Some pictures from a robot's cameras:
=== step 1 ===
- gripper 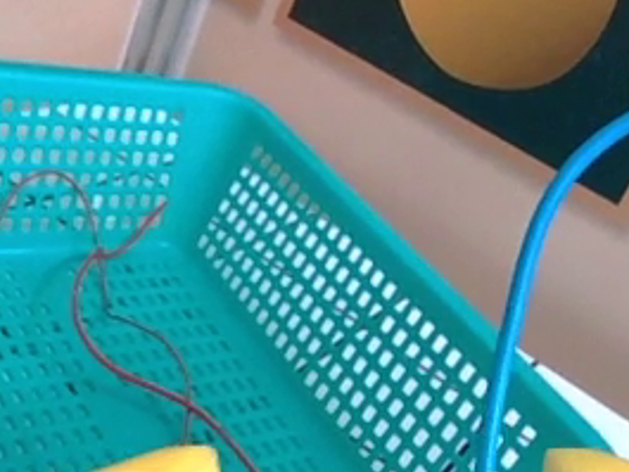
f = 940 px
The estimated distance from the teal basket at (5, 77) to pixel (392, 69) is 0.33 m.
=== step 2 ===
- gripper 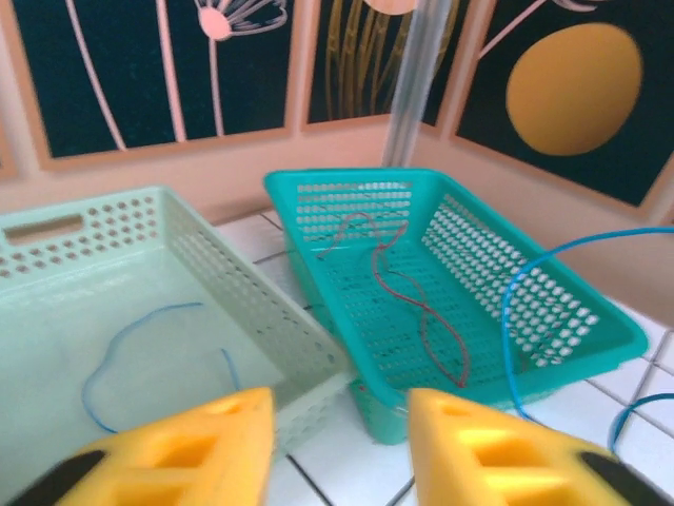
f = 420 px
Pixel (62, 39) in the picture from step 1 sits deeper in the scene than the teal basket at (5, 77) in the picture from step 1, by 0.25 m.
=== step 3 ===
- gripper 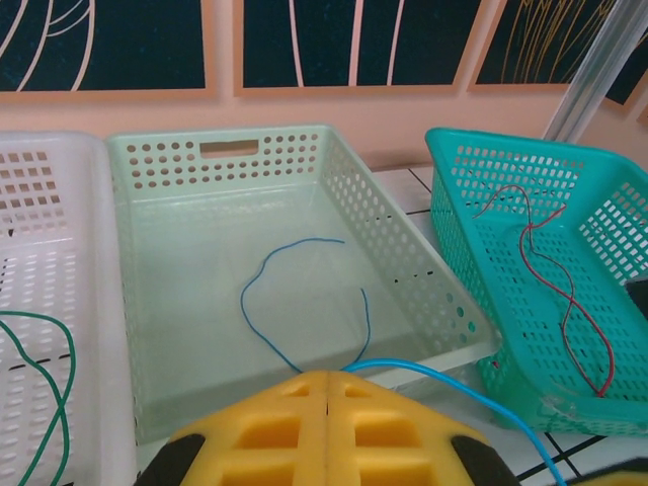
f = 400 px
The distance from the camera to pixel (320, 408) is 0.07 m.
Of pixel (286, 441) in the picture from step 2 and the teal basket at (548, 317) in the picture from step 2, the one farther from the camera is the teal basket at (548, 317) in the picture from step 2.
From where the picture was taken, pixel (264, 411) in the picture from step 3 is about 0.07 m away.
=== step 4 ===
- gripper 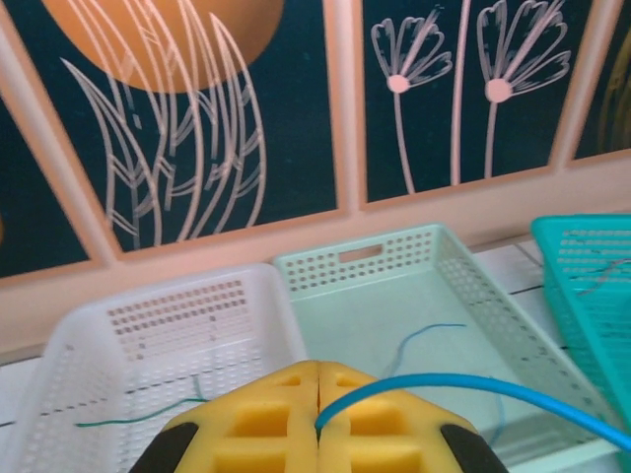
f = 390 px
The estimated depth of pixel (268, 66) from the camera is 0.44 m.
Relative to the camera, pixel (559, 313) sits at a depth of 0.47 m.
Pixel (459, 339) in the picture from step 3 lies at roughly 0.32 m from the camera.
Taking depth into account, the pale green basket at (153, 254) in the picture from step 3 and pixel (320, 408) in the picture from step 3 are 0.37 m apart.
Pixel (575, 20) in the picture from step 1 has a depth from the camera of 0.65 m.
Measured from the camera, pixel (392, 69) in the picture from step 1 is 0.74 m away.
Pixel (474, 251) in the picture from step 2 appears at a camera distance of 0.51 m.
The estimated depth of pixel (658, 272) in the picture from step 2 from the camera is 0.58 m.
